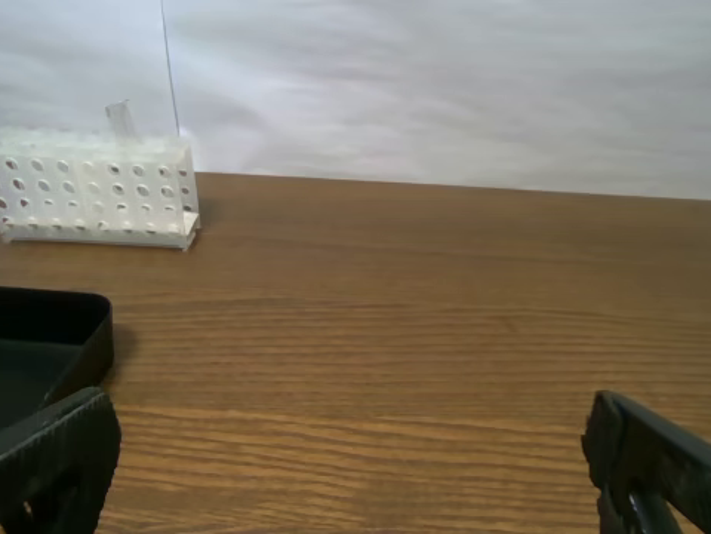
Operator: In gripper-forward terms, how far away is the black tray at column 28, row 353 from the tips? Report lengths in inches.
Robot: The black tray at column 28, row 353 is 8 in ahead.
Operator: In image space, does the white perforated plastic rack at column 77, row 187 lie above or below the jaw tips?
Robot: In the photo, the white perforated plastic rack at column 77, row 187 is above the jaw tips.
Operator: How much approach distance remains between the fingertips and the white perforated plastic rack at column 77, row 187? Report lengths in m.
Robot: 0.34 m more.
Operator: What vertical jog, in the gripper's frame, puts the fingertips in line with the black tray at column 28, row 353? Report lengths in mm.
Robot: The gripper should go 136 mm down.
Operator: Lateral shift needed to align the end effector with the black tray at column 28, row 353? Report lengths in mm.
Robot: 228 mm left or so.
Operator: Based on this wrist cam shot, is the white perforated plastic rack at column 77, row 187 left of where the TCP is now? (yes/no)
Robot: yes
